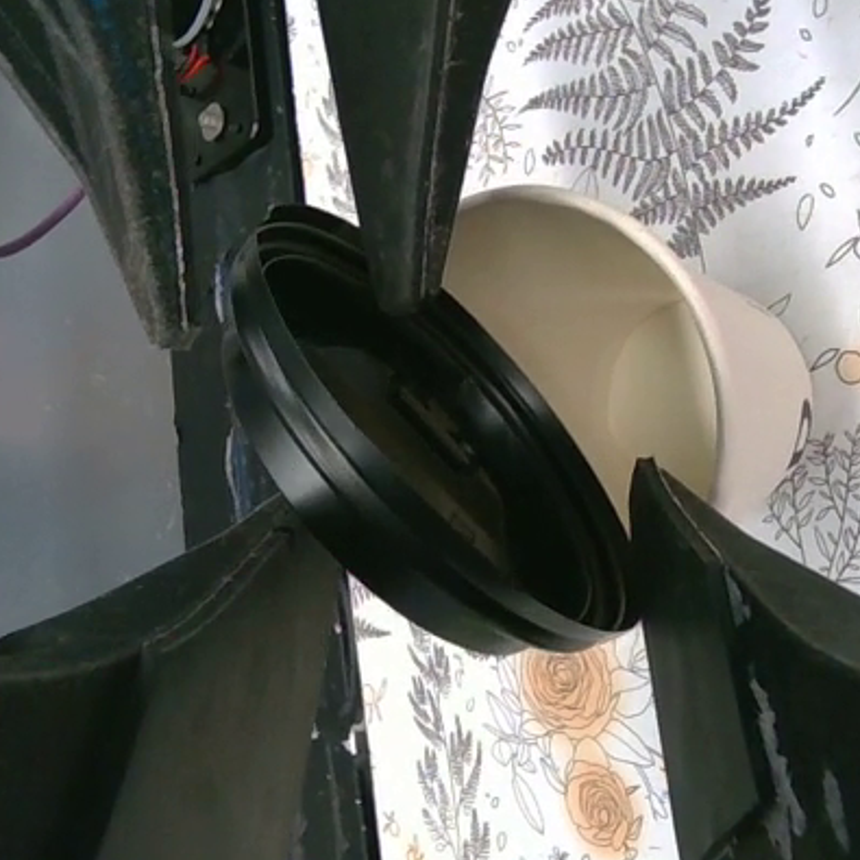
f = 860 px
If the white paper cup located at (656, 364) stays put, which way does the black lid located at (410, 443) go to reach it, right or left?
right
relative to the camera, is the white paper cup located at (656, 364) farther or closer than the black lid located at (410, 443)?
farther
